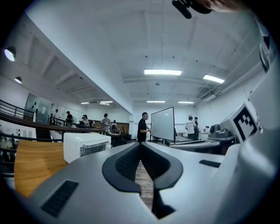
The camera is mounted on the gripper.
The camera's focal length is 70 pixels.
Question: What's the distance to the spot at (192, 69) from the camera position? Report lengths in meters.
Answer: Around 2.32 m.

Question: Does the spot at (142, 97) sit beyond the 10 m mark from the camera? Yes or no?
Answer: No

Question: What is the distance between the camera and the toaster oven at (84, 146)? Report lengths in meters.
Answer: 0.35 m, roughly.

